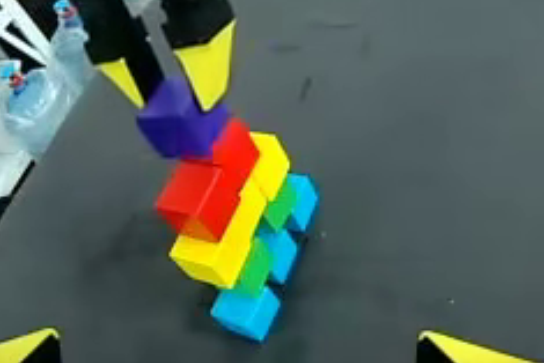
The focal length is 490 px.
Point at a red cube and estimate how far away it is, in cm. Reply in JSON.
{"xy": [200, 197], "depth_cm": 25.1}
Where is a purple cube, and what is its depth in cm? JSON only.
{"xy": [174, 126], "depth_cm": 23.1}
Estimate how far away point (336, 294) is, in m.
0.310
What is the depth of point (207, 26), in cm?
20.0
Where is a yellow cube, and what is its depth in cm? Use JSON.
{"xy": [216, 264], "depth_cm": 26.0}
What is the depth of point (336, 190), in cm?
36.2
